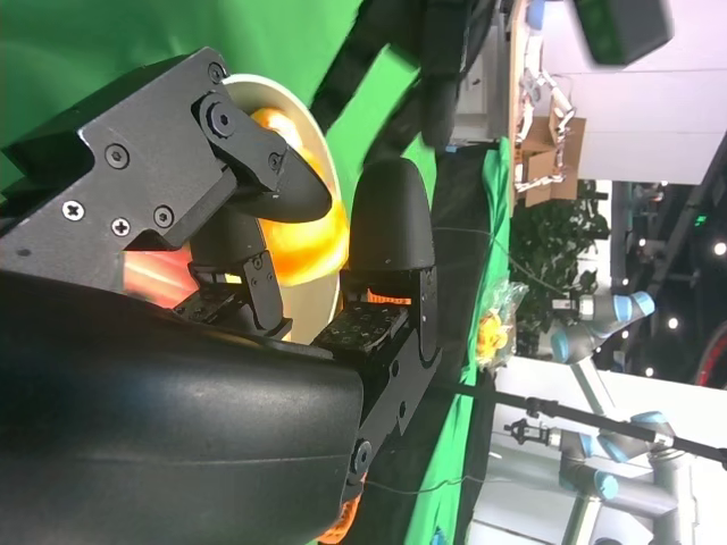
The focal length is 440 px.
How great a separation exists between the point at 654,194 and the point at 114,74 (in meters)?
6.33

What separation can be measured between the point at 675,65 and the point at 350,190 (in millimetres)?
2328

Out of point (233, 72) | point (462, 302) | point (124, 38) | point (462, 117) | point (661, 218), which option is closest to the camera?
point (124, 38)

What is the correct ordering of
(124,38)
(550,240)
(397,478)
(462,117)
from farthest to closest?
(550,240), (462,117), (397,478), (124,38)

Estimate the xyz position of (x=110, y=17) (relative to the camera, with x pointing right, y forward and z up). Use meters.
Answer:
(-0.146, 0.247, 0.144)

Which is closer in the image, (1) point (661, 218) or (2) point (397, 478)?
(2) point (397, 478)

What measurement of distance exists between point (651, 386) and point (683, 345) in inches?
174.45

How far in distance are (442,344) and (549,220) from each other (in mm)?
3788

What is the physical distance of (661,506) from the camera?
1451 millimetres

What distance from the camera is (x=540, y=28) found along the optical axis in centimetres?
198.2

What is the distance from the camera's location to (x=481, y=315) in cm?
111.7

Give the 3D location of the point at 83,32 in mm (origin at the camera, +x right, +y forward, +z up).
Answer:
(-153, 234, 128)

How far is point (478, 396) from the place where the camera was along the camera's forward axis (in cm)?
94.5

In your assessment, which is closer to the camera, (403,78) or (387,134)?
(387,134)

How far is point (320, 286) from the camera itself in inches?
14.10

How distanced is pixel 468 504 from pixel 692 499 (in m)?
0.86

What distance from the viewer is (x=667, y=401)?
180.6cm

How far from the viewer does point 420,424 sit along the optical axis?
947 mm

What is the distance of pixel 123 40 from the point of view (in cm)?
25.6

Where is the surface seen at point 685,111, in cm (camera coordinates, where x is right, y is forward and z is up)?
(163.0, 225.1, 82.3)

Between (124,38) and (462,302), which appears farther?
(462,302)

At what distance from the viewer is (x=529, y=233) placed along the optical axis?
4.46 metres

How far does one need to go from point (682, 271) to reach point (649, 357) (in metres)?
1.14
